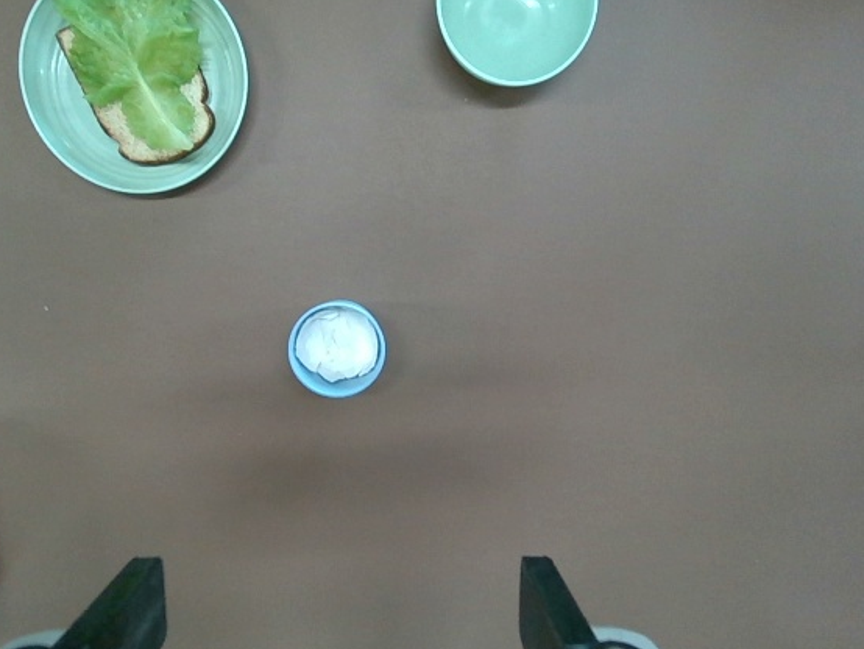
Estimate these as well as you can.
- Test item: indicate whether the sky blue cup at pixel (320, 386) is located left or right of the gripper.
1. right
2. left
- 2.
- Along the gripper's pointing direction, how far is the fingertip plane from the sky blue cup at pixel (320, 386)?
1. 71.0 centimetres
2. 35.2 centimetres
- 2.
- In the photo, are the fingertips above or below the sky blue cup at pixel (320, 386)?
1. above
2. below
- 2.
